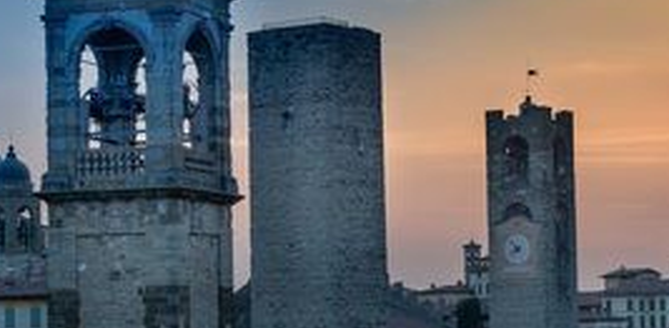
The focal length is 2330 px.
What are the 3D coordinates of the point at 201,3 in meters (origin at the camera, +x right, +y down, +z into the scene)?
(-2.42, -2.92, 42.32)

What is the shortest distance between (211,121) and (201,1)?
2.21 m

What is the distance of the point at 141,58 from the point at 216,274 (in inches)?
165

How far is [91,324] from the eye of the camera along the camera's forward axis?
41.1m

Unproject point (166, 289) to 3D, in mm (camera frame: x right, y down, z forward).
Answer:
(-2930, 2186, 40799)

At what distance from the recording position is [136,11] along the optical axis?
136 ft

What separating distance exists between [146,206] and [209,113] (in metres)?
2.55

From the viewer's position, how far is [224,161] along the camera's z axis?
4271 cm

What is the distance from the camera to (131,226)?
135 ft

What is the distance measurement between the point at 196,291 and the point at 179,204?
1.60 metres

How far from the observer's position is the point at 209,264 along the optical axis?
137 feet

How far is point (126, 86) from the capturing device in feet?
139

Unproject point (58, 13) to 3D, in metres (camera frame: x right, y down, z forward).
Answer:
(-4.97, -2.71, 42.05)

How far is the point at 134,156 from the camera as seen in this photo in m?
41.3

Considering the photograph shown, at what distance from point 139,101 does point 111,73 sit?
2.96ft

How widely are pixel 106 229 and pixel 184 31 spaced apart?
379 centimetres

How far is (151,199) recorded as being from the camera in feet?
134

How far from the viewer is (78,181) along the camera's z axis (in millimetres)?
41317
